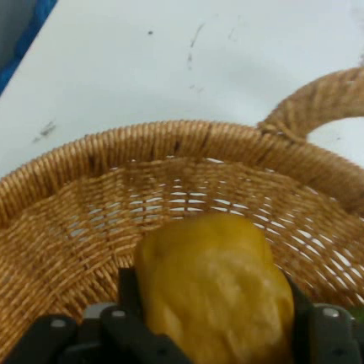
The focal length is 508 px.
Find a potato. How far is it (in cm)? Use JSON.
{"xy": [216, 291], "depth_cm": 14.6}
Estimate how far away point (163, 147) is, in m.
0.236
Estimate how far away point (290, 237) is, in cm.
26.5
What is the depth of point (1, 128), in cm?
32.6
